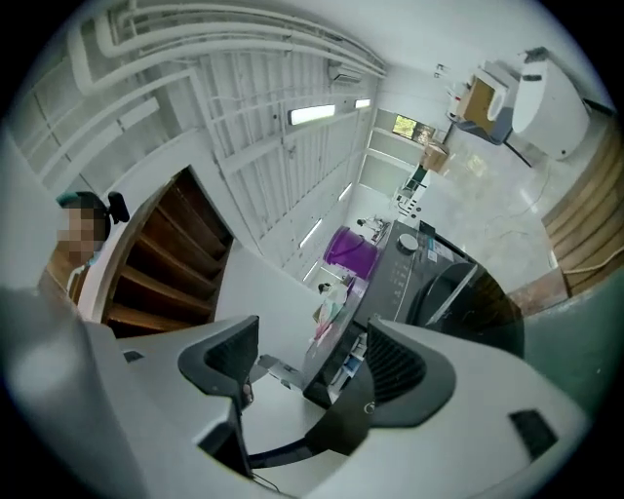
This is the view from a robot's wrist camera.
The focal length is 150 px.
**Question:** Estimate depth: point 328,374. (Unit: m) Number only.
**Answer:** 0.26

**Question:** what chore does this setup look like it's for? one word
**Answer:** Laundry

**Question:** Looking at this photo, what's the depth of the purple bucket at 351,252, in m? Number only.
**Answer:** 0.50

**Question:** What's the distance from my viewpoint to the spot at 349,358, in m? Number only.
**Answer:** 0.27

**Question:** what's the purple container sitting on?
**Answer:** It's on top of the dark grey washing machine.

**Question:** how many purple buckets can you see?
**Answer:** just one

